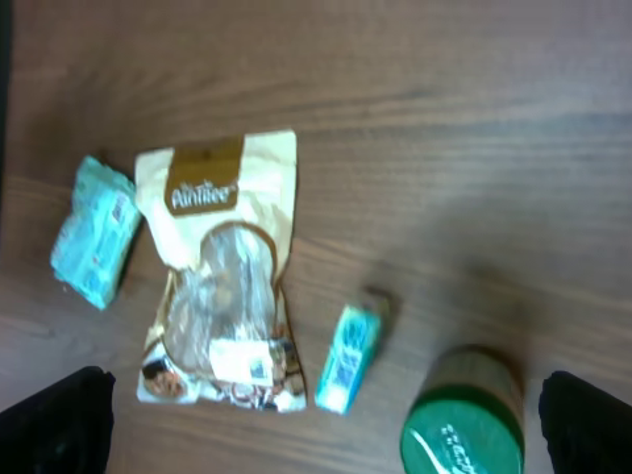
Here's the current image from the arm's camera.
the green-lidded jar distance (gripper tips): 15.8cm
